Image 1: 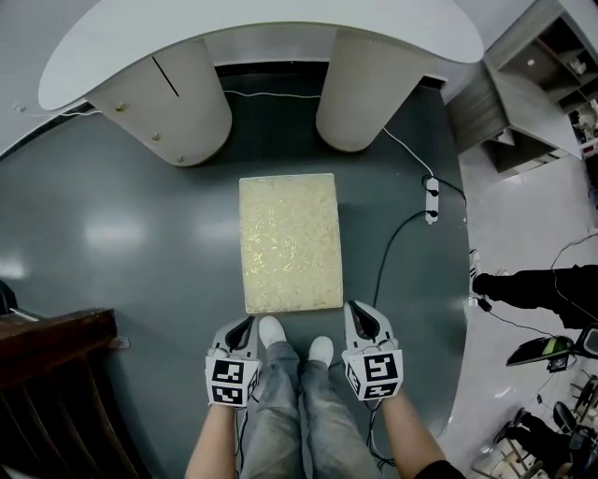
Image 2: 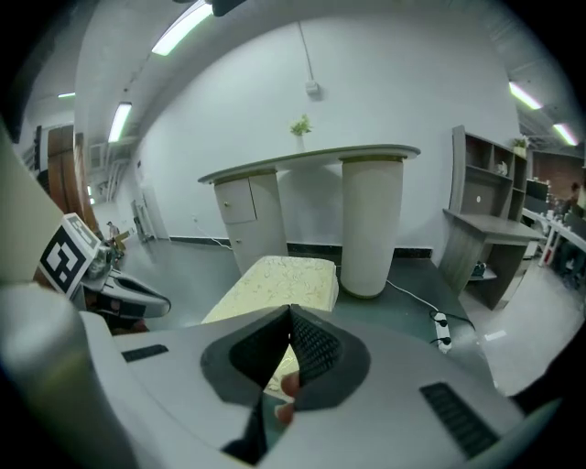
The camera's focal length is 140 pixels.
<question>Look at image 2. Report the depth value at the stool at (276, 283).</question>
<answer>0.32 metres</answer>
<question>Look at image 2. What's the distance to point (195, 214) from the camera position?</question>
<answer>1.62 metres</answer>
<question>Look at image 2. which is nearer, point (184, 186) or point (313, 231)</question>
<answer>point (313, 231)</answer>
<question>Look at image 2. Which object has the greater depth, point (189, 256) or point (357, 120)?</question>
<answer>point (189, 256)</answer>
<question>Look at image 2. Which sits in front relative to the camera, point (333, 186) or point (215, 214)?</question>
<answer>point (333, 186)</answer>
